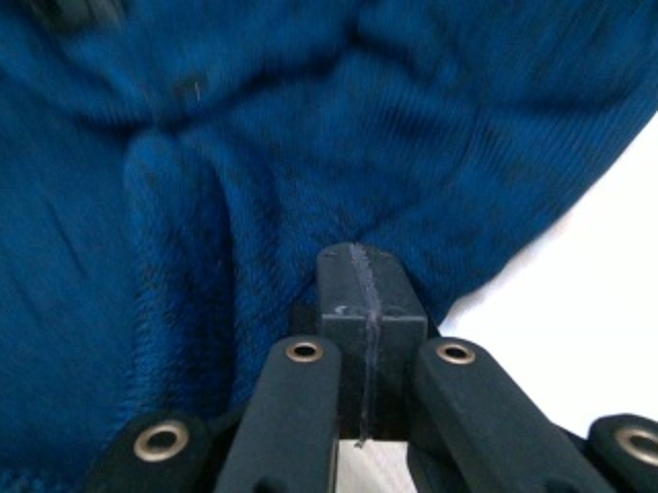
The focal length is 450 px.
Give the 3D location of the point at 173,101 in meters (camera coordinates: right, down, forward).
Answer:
(-0.055, -0.051, 0.154)

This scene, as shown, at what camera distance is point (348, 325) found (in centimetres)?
7.9

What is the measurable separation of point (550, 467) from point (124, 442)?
5.1 cm

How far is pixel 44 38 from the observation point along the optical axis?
159 mm

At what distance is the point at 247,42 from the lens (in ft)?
0.51

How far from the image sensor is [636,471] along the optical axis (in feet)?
0.17

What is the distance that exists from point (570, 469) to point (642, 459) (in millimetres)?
12

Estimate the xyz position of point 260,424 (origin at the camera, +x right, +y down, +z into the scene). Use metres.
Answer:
(-0.009, 0.022, 0.056)

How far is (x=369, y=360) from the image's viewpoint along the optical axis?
8.0cm

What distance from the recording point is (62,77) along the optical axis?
0.523 feet

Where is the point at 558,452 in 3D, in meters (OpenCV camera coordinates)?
(0.026, 0.023, 0.051)

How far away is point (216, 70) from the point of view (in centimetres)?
15.6

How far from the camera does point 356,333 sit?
79mm

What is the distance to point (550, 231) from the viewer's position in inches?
4.66
